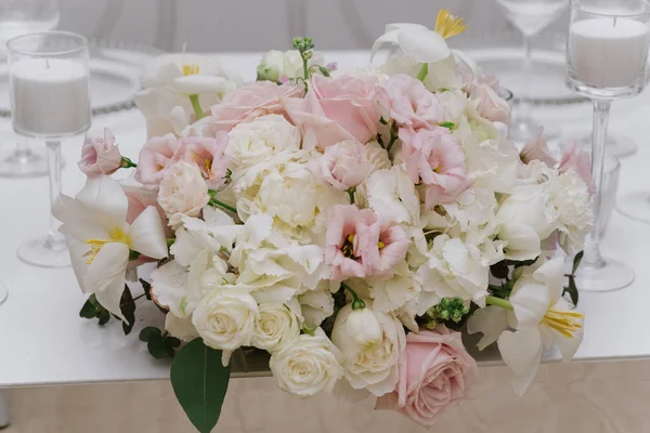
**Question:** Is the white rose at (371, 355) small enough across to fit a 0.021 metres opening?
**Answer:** Nope

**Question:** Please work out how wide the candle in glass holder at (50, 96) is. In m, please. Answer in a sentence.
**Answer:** It measures about 0.08 metres.

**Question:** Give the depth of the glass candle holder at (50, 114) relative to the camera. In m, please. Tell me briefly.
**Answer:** 1.52 metres, roughly.

